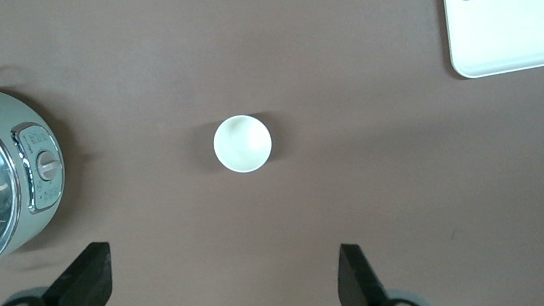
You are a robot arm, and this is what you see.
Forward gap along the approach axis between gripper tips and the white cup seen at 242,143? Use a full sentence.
Along the gripper's pointing direction, the white cup seen at 242,143 lies ahead of the fingertips by 429 mm.

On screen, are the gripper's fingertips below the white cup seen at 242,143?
Yes.

